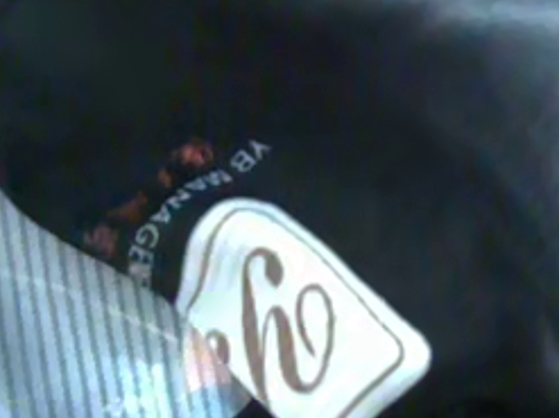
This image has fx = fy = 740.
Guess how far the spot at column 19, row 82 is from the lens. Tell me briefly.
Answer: 10.6 centimeters from the camera.
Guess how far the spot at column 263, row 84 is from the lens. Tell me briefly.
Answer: 10.0 centimeters from the camera.
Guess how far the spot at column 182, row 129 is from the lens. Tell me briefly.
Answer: 10.2 centimeters from the camera.
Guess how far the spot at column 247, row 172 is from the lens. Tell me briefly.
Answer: 10.0 centimeters from the camera.
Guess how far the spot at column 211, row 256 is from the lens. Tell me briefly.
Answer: 9.8 centimeters from the camera.
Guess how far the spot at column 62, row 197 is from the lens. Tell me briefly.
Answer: 10.6 centimeters from the camera.
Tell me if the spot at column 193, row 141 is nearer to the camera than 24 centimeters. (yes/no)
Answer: yes
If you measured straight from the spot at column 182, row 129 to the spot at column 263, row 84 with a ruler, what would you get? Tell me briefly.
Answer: 1.2 centimeters or so.
